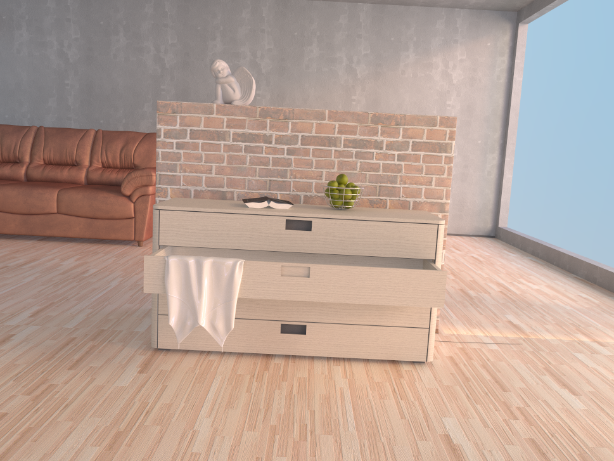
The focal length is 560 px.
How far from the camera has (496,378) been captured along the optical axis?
224cm

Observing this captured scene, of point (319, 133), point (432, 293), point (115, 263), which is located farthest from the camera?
point (115, 263)

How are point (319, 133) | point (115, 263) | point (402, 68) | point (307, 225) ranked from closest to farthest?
point (307, 225) → point (319, 133) → point (115, 263) → point (402, 68)

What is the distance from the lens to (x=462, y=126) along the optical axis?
20.5 feet

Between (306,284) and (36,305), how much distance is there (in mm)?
1634

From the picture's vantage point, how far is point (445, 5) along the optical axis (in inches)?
235

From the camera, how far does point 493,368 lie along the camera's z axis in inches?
92.3

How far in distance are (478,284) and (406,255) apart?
1.87 meters

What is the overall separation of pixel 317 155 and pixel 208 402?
1274 millimetres

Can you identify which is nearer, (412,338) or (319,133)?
(412,338)

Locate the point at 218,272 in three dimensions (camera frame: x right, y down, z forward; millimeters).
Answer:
(-323, 156, 2063)

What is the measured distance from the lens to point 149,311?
2899 millimetres

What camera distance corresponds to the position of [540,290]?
384 cm

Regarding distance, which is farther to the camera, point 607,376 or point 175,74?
point 175,74

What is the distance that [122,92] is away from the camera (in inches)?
245

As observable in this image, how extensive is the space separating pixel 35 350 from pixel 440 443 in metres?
1.63

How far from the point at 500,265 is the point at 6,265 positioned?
148 inches

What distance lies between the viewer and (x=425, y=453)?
165 cm

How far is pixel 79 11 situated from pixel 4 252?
3167 millimetres

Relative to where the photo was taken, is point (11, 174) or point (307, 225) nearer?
point (307, 225)

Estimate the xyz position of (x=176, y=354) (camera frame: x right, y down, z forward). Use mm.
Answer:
(-540, 512, 2329)

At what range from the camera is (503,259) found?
499 cm

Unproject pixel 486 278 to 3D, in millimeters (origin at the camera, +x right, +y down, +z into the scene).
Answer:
(1331, 356, 4144)
